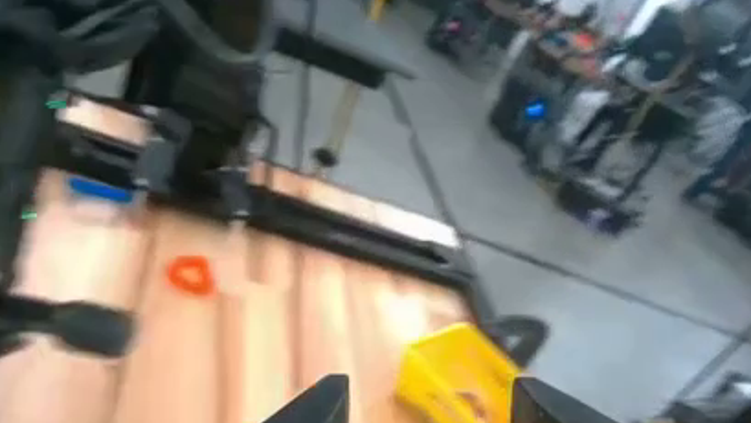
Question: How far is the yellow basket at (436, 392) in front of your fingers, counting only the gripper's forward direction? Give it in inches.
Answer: 14.7 in

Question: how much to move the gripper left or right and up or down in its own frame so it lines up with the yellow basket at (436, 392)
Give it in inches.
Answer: right 1.4 in / down 8.4 in

